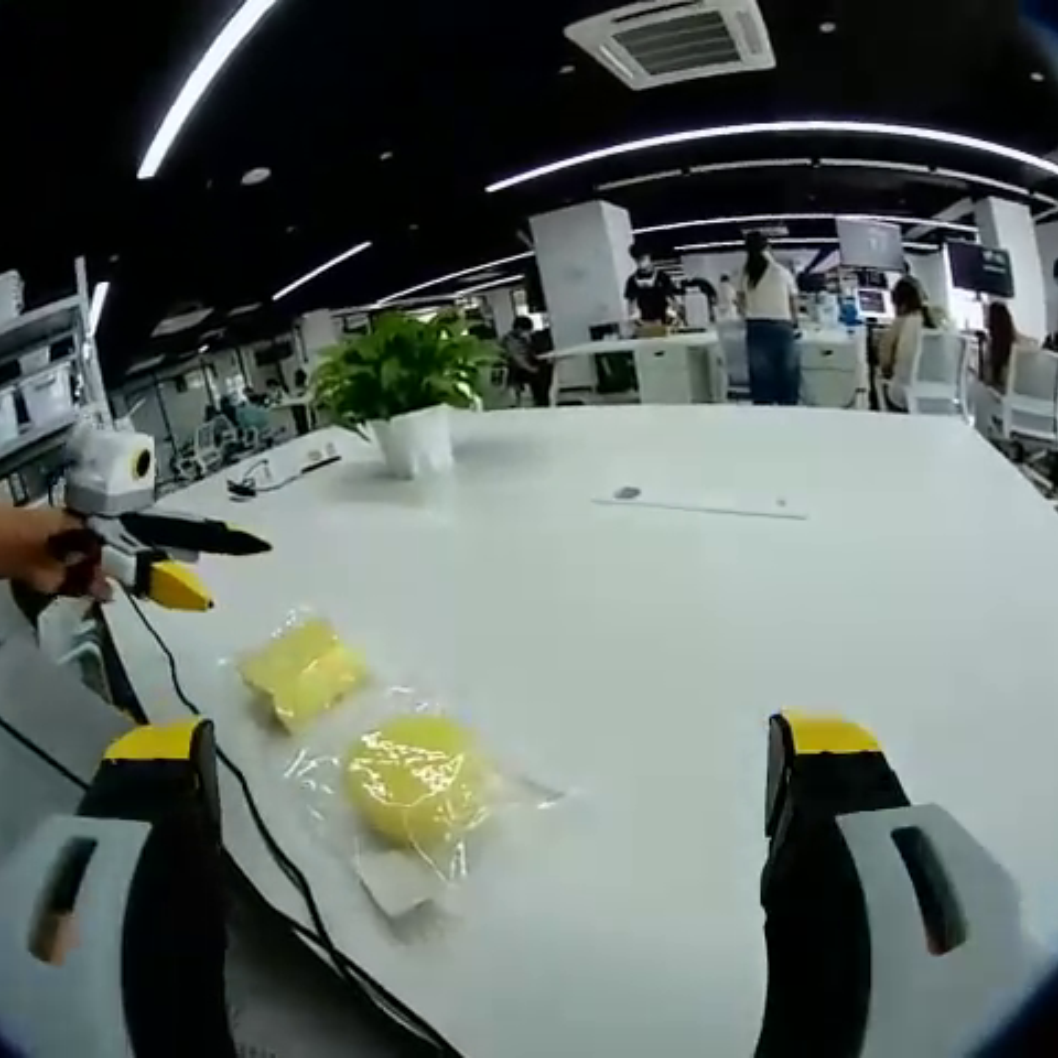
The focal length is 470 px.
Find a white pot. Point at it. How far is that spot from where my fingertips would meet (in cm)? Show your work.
Where the fingertips would meet: pixel (531, 710), depth: about 12.8 cm
White pot: pixel (413, 439), depth: about 86.0 cm
Ahead = object depth - fingertip depth = 86.0 - 12.8 = 73.2 cm
Right of the fingertips: about -16.1 cm
Down from the fingertips: about -20.9 cm
Straight-line distance = sqrt(ahead^2 + right^2 + down^2) = sqrt(73.2^2 + (-16.1)^2 + (-20.9)^2) = 77.8 cm
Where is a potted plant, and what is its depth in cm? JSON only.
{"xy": [393, 380], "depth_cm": 76.1}
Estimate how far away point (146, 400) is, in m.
4.940
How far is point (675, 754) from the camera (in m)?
0.242
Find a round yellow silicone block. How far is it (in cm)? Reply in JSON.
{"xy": [413, 772], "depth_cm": 22.4}
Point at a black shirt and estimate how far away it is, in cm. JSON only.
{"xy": [653, 287], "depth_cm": 376.6}
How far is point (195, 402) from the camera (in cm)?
537.2
